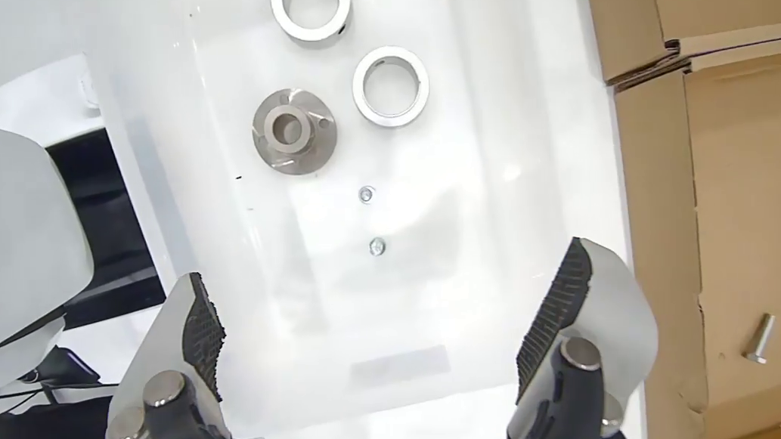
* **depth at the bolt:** 26.8 cm
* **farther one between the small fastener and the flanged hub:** The small fastener
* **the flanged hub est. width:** 5.5 cm
